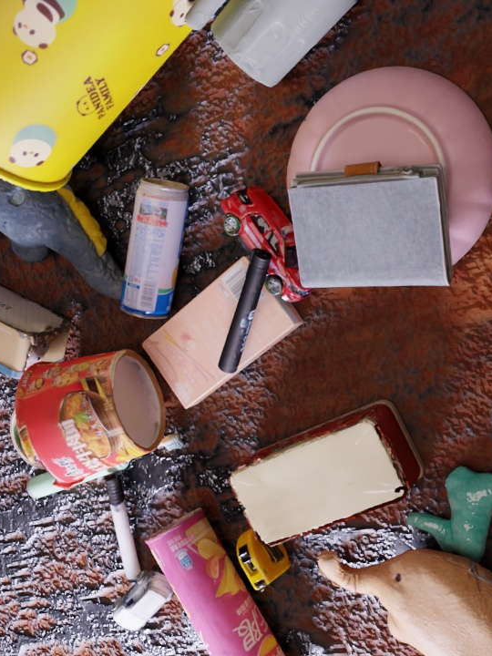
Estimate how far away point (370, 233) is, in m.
0.69
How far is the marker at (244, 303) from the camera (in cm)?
78.1
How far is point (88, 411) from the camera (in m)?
0.82
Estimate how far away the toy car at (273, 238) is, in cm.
78.2
